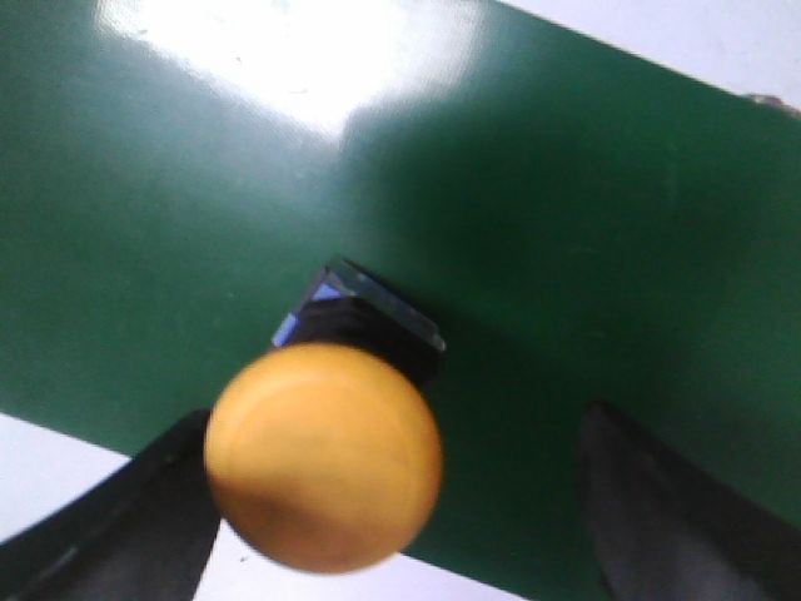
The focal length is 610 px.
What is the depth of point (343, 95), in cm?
15.8
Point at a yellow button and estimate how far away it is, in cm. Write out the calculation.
Pixel: (323, 451)
Endpoints: (205, 457), (441, 457)
Size in the image = 441 − 205 = 236 px
Actual size ≈ 3.5 cm
Distance from the camera = focal length × actual size ÷ size in the image = 610 × 3.5 ÷ 236 = 9.0 cm
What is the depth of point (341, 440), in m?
0.089
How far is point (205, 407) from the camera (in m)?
0.176
